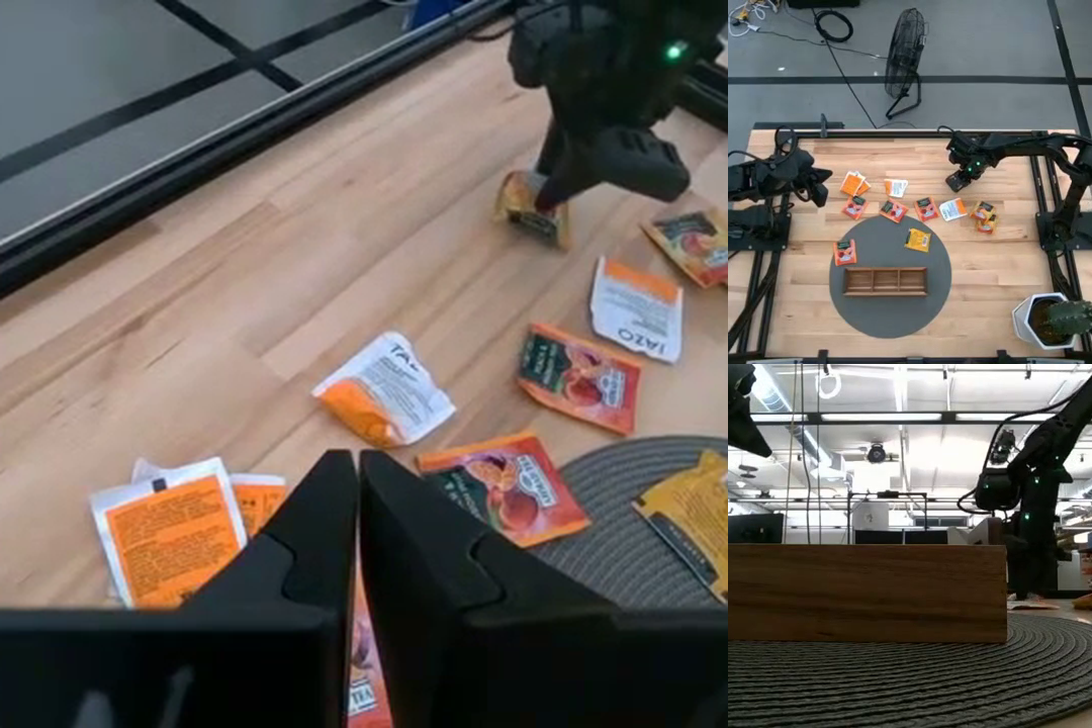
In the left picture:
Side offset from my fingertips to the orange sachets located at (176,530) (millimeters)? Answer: I'd say 69 millimeters to the left.
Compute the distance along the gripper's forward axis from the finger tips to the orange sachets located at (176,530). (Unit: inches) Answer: Estimated 6.7 inches.
